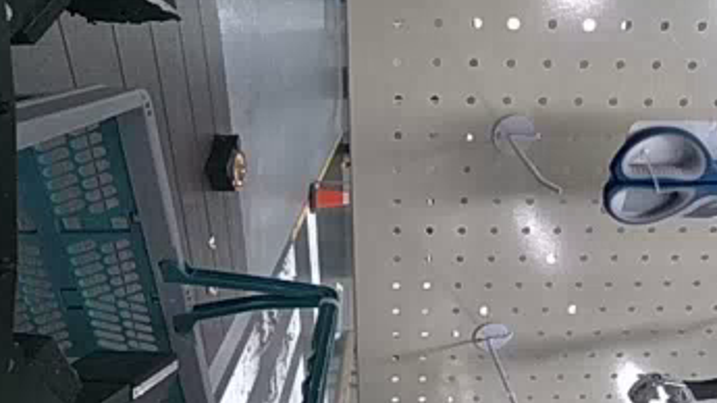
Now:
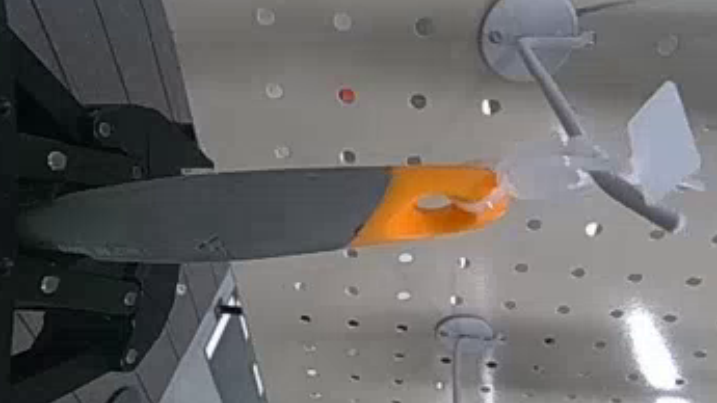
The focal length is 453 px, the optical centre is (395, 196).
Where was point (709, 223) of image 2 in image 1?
[656, 13]
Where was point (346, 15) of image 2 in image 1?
out of view
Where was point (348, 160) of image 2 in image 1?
out of view
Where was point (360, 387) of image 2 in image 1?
[434, 213]
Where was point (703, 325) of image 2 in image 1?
[671, 106]
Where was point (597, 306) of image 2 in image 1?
[600, 95]
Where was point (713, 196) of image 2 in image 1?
out of view
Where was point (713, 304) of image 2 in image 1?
[673, 84]
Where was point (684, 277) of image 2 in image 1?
[650, 61]
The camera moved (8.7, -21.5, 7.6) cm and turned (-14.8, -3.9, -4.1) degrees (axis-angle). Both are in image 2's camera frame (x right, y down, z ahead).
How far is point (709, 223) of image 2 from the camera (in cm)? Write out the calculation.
In image 1: (656, 13)
Lens distortion: small
Corrected for the turn = (656, 13) rotated by (14.8, 3.9, 4.1) degrees = (765, -131)
Disparity in y = -131 − 223 = -354 px
Pixels from centre = -131 − 196 = -327 px
Depth = (focal length × move down − pixels from centre × move ahead) / disparity = (453 × (-21.5) − (-327) × 7.6) / (-354) = (-9739.5 − (-2485.2)) / (-354) = -7254.3 / (-354) = 20.5 cm
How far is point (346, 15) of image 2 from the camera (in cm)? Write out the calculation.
In image 1: out of view, so can't triangulate
Estimated depth ≈ 16.2 cm
